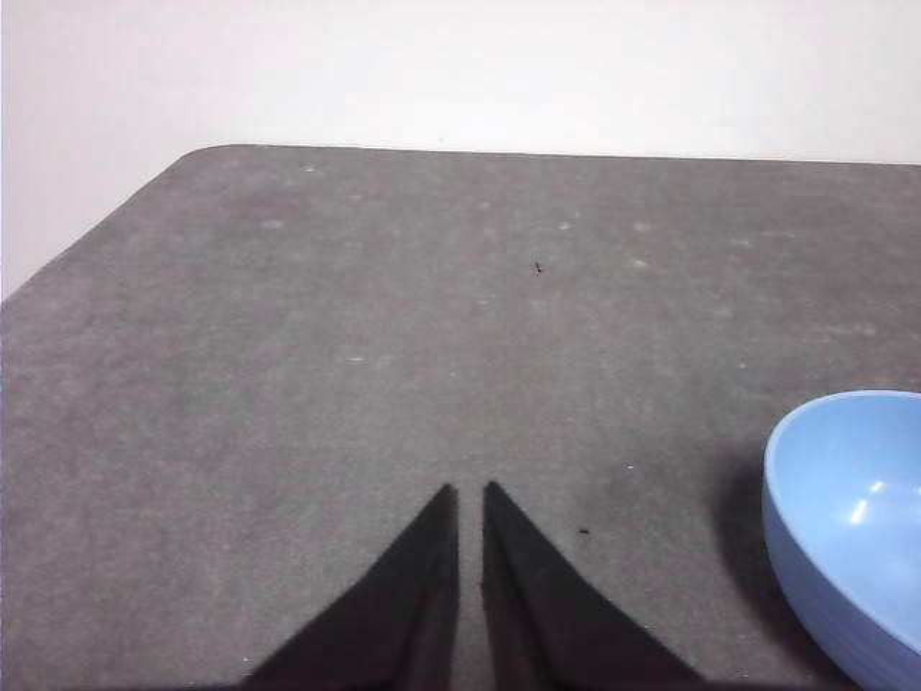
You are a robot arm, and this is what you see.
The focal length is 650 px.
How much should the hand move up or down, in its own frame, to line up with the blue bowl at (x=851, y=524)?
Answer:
9.2 cm down.
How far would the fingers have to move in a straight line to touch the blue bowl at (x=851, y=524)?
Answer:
21.6 cm.
